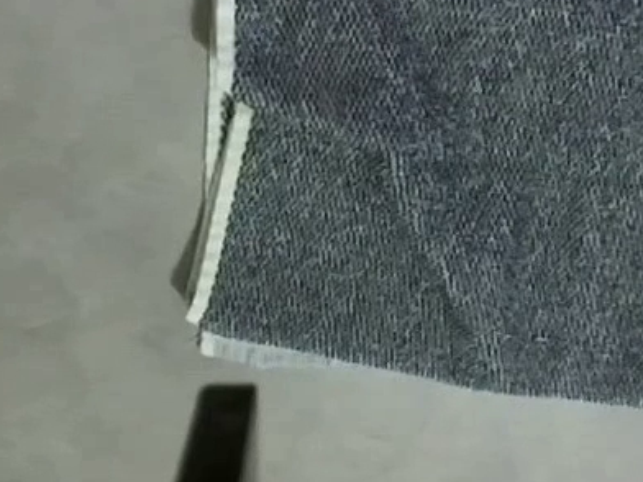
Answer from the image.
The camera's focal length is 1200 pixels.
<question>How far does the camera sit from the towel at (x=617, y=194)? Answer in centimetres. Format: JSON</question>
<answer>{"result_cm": 60.5}</answer>
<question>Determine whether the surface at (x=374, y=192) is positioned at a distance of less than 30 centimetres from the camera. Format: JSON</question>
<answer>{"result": false}</answer>
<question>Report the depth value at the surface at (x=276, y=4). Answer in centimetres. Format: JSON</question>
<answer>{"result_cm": 54.4}</answer>
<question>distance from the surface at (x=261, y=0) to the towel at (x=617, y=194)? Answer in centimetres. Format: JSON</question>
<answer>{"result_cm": 20.5}</answer>
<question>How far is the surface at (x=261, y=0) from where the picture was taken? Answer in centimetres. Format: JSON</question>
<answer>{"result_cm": 54.2}</answer>
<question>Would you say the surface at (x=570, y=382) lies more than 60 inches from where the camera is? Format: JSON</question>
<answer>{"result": false}</answer>
